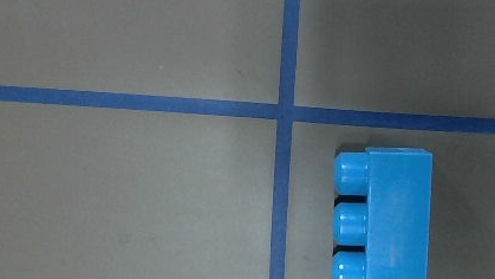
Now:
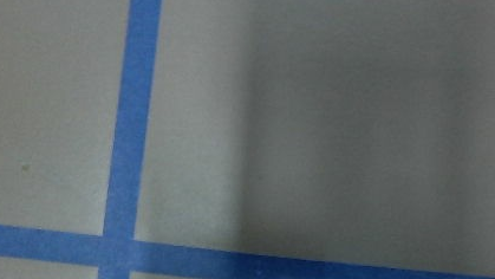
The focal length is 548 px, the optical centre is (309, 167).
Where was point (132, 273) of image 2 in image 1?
[294, 122]
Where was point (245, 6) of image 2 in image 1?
out of view
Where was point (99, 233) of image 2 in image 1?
[277, 103]
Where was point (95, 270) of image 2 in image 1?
[275, 121]
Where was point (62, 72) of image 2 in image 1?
[253, 22]
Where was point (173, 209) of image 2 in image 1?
[312, 89]
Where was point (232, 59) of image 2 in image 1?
[338, 9]
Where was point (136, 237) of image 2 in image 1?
[294, 104]
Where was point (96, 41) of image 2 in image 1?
[269, 5]
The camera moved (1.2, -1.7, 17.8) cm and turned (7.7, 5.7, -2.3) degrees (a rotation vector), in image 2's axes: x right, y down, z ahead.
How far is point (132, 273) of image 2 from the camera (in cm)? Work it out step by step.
Same point in image 1: (294, 122)
Lens distortion: small
Corrected for the turn = (294, 122) rotated by (-7.7, -5.7, 2.3) degrees = (239, 194)
Parallax in x = 239 - 132 = 107 px
Pixels from centre = 239 - 309 = -70 px
Depth = (focal length * move right - pixels from centre * move ahead) / parallax = (548 * 1.2 - (-70) * 17.8) / 107 = (657.6 - (-1246)) / 107 = 1903.6 / 107 = 17.8 cm
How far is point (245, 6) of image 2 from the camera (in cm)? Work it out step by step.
Same point in image 1: out of view, so can't triangulate
Estimated depth: about 18.1 cm
